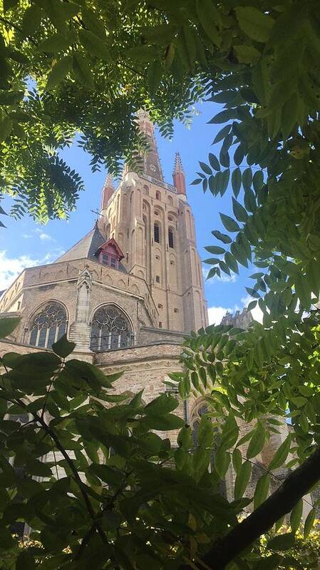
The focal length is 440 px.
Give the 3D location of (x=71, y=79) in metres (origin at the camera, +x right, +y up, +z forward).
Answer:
(-1.10, 2.56, 5.52)

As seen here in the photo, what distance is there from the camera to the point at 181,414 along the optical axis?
16.6 m

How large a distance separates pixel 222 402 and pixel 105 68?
4.47m

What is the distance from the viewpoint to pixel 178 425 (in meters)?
1.71

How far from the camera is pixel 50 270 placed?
27719mm

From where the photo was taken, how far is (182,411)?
1680cm

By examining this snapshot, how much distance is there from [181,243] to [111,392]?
117ft

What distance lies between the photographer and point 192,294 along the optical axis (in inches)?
1780

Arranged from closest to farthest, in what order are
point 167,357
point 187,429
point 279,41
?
point 279,41, point 187,429, point 167,357

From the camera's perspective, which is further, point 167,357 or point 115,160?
point 167,357

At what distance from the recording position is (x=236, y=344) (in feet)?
12.0

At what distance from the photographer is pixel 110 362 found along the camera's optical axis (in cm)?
1906

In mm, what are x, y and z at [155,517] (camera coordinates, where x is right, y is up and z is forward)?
(-18, -835, 1593)

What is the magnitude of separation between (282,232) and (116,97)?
4.54 metres

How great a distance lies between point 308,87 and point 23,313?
81.7 ft

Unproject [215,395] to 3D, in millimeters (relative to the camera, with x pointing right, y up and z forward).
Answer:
(426, -846, 3395)

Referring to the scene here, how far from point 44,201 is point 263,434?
216 inches

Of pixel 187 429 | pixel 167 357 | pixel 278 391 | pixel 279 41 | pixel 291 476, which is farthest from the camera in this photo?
pixel 167 357

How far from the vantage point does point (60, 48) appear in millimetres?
1803

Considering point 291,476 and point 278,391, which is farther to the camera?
point 278,391

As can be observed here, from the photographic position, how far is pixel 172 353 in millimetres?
18594

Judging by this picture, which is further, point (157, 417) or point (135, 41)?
point (135, 41)

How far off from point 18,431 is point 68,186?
5.18m
